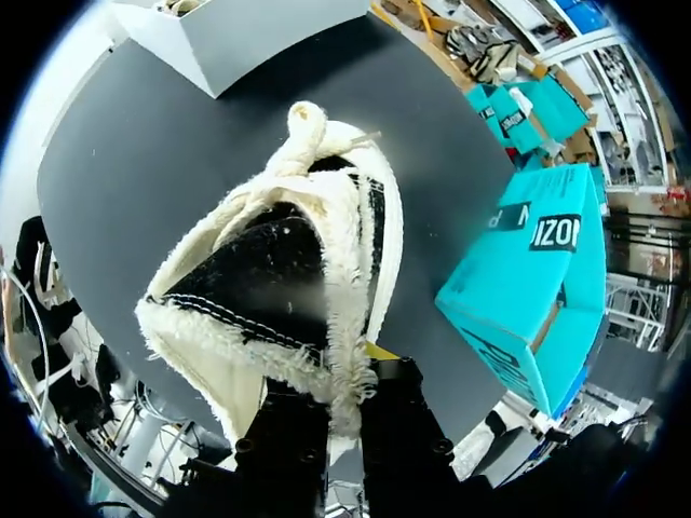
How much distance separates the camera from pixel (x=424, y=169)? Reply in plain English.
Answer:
I'd say 265 mm.
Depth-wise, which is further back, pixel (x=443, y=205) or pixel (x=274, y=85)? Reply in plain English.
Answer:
I'd go with pixel (x=443, y=205).
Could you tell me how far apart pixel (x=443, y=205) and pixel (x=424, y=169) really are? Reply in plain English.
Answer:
About 52 mm, straight-line.
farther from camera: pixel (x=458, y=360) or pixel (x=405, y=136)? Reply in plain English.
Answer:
Pixel (x=458, y=360) is further away.
